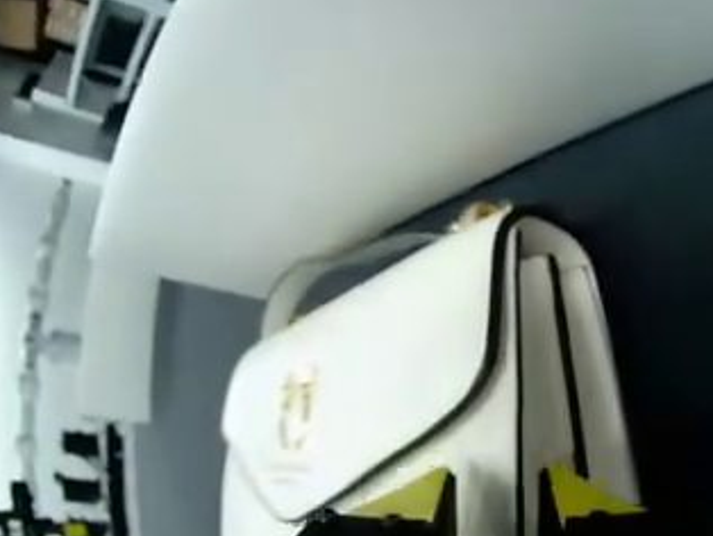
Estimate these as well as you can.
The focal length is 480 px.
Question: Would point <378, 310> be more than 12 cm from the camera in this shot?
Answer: Yep.

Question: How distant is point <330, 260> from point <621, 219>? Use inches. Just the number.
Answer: 7.1

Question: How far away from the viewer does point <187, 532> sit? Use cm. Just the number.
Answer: 52.8

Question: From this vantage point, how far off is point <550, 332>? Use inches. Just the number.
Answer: 5.0

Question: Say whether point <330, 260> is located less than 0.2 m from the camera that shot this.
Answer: Nope.

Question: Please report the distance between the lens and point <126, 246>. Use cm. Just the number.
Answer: 28.4

